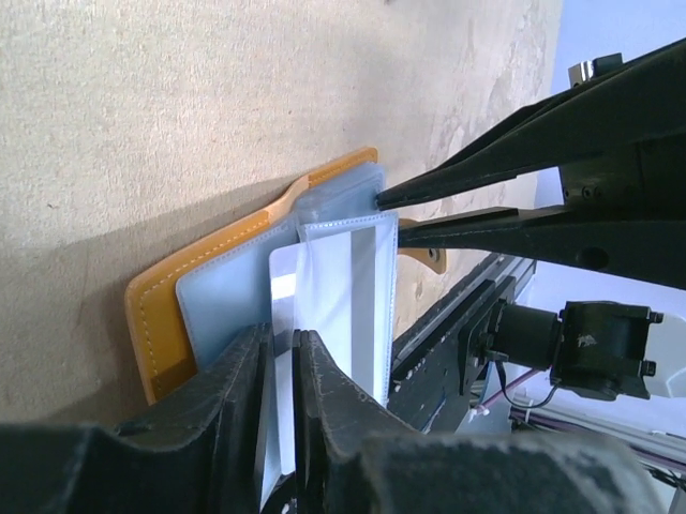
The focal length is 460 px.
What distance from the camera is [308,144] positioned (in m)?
0.18

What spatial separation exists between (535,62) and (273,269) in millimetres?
509

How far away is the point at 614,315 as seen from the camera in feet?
1.44

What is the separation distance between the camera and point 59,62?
0.319ft

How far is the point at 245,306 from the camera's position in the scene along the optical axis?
13.8 cm

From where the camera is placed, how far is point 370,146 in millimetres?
230

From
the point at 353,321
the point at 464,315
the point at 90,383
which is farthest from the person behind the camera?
the point at 464,315

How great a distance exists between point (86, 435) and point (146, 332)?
0.278ft

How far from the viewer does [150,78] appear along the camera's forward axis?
0.12 m

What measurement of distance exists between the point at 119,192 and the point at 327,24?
113mm

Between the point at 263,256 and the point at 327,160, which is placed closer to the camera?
the point at 263,256

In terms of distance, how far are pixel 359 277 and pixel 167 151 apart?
8.8 cm

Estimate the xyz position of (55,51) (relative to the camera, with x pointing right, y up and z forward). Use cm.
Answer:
(-6.3, 4.5, 9.6)

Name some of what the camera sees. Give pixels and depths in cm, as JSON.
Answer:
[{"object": "credit card", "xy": [282, 284], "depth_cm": 14.8}]

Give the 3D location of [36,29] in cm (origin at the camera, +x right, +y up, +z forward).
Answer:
(-6.5, 4.8, 9.2)

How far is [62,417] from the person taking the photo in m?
0.11

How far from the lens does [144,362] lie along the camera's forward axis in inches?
4.37
